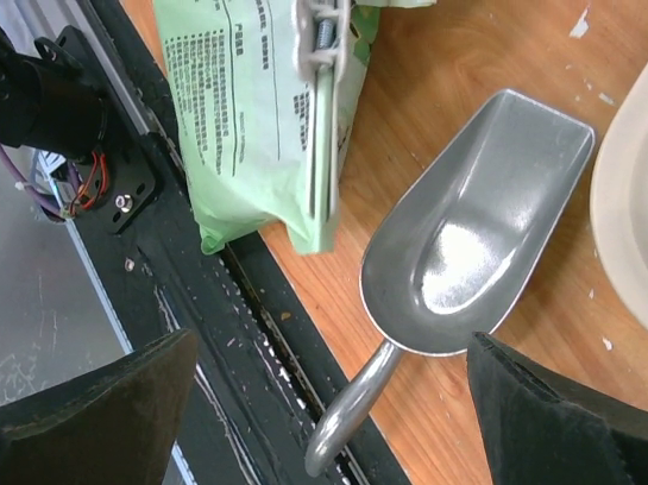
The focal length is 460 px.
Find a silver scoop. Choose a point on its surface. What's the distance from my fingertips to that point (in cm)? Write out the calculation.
Where the fingertips would meet: at (329, 343), depth ≈ 14.9 cm
Silver scoop: at (452, 258), depth ≈ 26.5 cm
Forward = object depth − fingertip depth = 26.5 − 14.9 = 11.6 cm
Right of the fingertips ≈ 6.5 cm
Down from the fingertips ≈ -3.3 cm
Straight-line distance = √(forward² + right² + down²) = √(11.6² + 6.5² + (-3.3)²) = 13.7 cm
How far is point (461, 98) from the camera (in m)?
0.268
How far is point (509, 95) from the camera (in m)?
0.228
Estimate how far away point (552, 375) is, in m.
0.105
